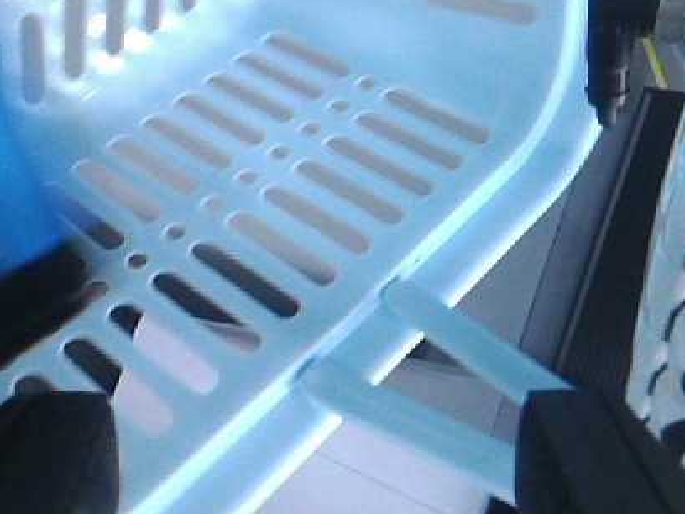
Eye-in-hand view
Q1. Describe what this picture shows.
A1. A close view of a pale blue plastic basket with rows of slots and small round holes, with dark gripper fingers at the bottom edge and a blurry blue object at the left.

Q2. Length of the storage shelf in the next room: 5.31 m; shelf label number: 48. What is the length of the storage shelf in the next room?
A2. The storage shelf in the next room is 5.31 m long.

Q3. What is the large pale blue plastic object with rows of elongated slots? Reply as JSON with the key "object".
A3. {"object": "plastic basket"}

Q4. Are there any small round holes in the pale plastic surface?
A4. Yes, there are.

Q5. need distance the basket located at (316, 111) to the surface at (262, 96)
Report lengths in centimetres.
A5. 2.4 cm

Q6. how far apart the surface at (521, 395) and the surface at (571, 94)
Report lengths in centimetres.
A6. 12.4 cm

